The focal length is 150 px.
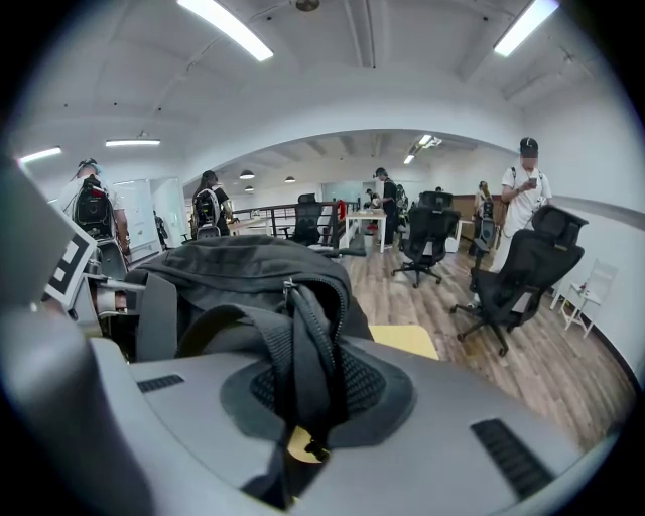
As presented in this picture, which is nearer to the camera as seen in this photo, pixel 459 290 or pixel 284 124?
pixel 459 290

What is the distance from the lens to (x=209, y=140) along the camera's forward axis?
8.636 ft

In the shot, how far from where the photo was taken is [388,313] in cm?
137.0

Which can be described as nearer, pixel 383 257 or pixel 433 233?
pixel 433 233

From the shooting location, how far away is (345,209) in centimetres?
303.4

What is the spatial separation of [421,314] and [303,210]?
2.315 metres

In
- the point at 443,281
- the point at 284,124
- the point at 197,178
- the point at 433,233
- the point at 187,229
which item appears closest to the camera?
the point at 433,233

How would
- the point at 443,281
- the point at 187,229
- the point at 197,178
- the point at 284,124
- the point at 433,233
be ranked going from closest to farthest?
the point at 433,233 < the point at 443,281 < the point at 284,124 < the point at 197,178 < the point at 187,229

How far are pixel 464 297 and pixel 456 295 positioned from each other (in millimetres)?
103

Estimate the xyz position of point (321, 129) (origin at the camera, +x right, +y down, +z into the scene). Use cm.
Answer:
(-5.0, -220.5, 211.8)

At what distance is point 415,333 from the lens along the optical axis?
26.9 cm

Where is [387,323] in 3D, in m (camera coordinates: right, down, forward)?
(0.570, 0.585, 1.262)

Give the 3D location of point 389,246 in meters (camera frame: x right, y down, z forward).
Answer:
(1.524, -0.293, 3.404)

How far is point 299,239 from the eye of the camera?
241.3 cm

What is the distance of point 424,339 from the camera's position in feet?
0.825

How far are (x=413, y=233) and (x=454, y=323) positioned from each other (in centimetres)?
101.3

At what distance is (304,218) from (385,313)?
77.79 inches

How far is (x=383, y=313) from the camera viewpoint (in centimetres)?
138.1

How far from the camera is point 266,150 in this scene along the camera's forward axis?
260.5 centimetres

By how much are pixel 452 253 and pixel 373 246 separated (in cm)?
189.0

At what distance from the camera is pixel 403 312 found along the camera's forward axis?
1359 millimetres

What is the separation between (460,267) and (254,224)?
377.7cm

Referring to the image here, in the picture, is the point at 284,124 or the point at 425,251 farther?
the point at 284,124
